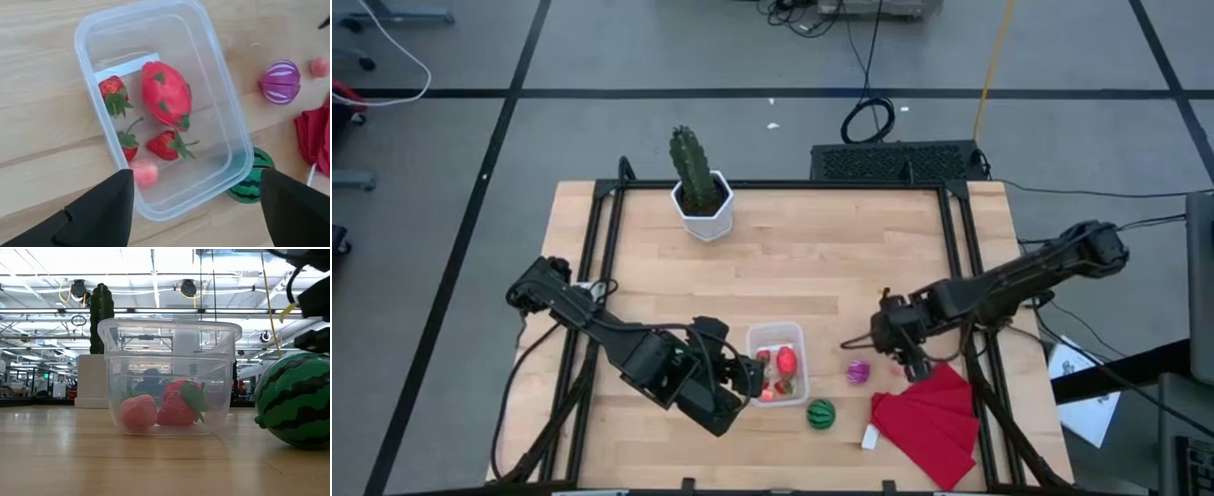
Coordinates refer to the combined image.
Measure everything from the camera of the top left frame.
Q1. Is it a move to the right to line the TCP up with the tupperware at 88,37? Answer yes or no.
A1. no

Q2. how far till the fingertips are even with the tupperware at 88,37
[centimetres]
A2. 15.2 cm

